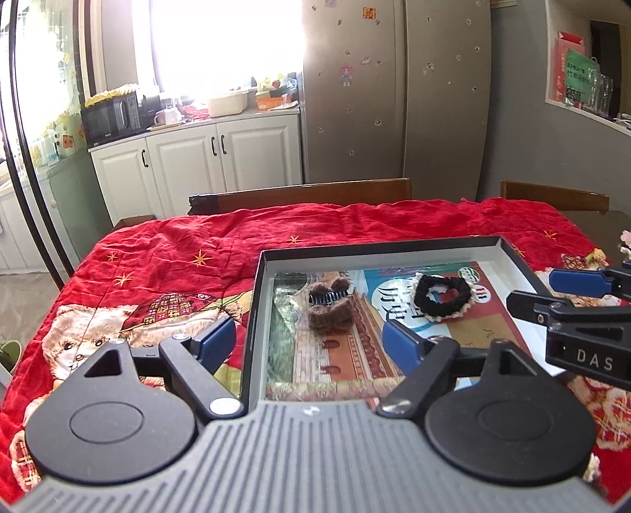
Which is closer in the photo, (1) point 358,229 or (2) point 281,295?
(2) point 281,295

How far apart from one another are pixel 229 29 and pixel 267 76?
51.4 centimetres

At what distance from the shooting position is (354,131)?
118.5 centimetres

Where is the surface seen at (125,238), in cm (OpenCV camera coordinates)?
(-32.7, -2.1, 43.8)

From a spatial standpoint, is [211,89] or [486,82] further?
[211,89]

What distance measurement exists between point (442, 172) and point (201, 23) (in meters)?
1.807

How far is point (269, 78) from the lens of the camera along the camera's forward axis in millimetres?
1517

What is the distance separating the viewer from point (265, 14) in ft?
4.727

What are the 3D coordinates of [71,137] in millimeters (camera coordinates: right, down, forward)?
(-1577, -743, 1328)

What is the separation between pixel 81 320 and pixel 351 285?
0.351 metres

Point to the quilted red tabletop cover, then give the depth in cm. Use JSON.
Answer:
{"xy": [189, 252], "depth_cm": 39.5}

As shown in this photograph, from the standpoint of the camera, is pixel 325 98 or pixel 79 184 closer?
pixel 325 98

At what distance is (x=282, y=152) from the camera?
1.563 m

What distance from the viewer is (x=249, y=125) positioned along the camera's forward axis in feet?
4.814

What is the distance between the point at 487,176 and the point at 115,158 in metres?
2.170

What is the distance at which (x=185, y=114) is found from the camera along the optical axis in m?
1.498

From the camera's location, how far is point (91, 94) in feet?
4.616

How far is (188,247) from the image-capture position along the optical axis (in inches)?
15.81
